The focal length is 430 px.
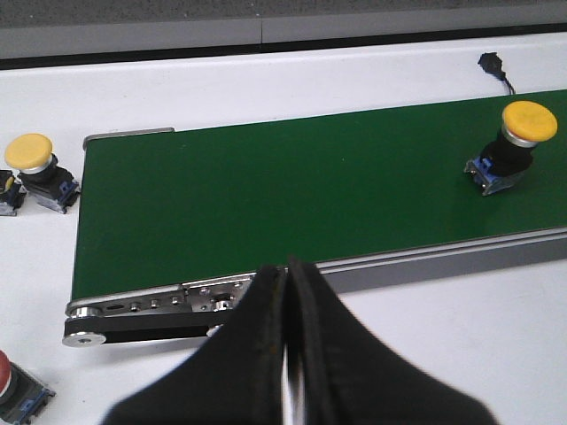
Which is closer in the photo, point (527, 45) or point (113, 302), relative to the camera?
point (113, 302)

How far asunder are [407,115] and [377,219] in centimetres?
12.4

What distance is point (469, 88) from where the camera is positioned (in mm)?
542

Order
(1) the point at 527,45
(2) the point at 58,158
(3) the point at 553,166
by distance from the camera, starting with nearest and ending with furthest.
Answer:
(3) the point at 553,166
(2) the point at 58,158
(1) the point at 527,45

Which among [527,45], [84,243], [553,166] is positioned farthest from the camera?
[527,45]

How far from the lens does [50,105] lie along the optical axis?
498 mm

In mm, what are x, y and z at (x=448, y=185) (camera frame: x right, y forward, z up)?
(140, 372, 6)

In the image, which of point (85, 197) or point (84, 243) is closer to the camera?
point (84, 243)

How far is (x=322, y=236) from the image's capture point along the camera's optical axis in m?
0.34

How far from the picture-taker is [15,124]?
0.48 m

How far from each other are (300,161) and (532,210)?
0.20m

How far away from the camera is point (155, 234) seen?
0.34 m

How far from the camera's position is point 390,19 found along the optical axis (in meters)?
0.56

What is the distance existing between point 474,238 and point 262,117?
267 mm

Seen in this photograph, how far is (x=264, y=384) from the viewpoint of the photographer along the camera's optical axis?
6.4 centimetres

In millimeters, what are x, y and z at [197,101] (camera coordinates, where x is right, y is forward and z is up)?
(-103, 512, 108)

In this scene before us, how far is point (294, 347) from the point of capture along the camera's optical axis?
0.338 feet

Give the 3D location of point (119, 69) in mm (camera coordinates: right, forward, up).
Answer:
(-202, 535, 151)

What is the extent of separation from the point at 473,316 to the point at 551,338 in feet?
0.21

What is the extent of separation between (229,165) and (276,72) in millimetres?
214

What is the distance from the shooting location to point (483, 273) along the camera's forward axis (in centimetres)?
40.4

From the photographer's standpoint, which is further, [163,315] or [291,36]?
[291,36]

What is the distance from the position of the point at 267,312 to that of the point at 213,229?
0.26 m
